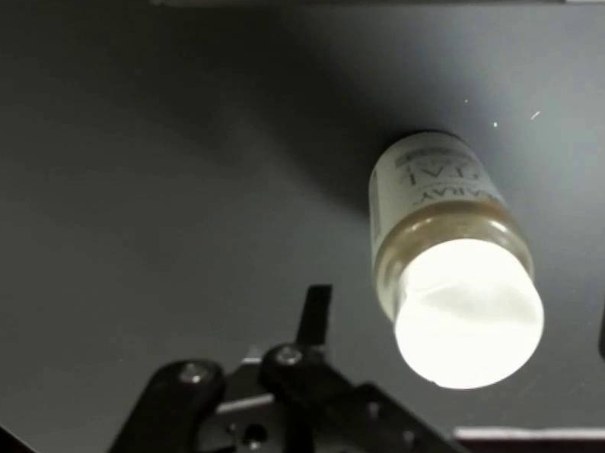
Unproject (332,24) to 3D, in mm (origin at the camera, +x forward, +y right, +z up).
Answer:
(220, 12, 78)

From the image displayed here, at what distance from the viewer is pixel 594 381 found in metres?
0.284

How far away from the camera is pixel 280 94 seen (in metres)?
0.234

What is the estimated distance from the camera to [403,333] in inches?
6.00

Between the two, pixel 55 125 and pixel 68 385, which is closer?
pixel 55 125

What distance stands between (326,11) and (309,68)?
0.022m

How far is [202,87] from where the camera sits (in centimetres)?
23.6

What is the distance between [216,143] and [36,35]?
77 millimetres

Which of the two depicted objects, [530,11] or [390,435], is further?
[530,11]

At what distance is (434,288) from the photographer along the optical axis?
0.148 metres

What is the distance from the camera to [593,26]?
0.692 ft

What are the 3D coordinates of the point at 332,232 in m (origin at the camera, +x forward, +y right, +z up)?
(0.259, 0.014, -0.003)

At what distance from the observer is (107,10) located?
227 millimetres

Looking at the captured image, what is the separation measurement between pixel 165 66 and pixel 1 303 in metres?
0.148

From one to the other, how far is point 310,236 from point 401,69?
0.085 m

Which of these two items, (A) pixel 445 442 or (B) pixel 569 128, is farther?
(B) pixel 569 128

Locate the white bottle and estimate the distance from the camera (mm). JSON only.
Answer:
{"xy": [454, 230], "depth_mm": 156}

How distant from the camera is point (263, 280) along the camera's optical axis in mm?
273
